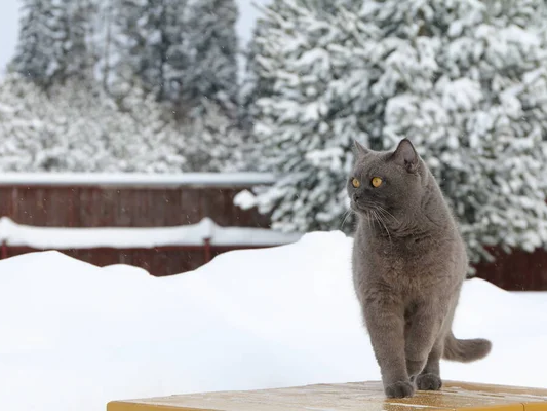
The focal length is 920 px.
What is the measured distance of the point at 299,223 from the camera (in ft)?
47.5

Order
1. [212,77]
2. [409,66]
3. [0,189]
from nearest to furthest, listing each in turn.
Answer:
[409,66]
[0,189]
[212,77]

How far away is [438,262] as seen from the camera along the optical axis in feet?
12.8

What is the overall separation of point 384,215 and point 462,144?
10182 mm

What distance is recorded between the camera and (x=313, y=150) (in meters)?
14.0

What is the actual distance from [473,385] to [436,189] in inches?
41.7

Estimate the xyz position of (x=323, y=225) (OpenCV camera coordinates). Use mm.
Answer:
(778, 310, 14304)

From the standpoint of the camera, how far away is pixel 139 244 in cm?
1711

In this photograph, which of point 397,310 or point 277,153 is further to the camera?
point 277,153

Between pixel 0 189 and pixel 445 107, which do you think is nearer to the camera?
pixel 445 107

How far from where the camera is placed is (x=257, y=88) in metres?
32.6

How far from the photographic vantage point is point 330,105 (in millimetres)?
14029

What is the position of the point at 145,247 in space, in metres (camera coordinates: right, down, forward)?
(-2.37, 0.77, 17.11)

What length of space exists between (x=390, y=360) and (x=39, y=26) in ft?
110

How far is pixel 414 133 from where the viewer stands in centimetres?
1323

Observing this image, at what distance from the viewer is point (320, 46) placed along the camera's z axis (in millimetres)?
14062

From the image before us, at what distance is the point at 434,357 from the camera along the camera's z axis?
4331 millimetres

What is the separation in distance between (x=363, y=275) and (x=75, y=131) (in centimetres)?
2568

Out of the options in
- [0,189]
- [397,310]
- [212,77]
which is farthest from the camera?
[212,77]

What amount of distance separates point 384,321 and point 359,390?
0.47 m

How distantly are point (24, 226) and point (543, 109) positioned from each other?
361 inches

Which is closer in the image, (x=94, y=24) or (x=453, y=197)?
(x=453, y=197)

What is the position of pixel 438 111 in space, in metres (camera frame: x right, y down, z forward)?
(2.36, -1.34, 13.18)
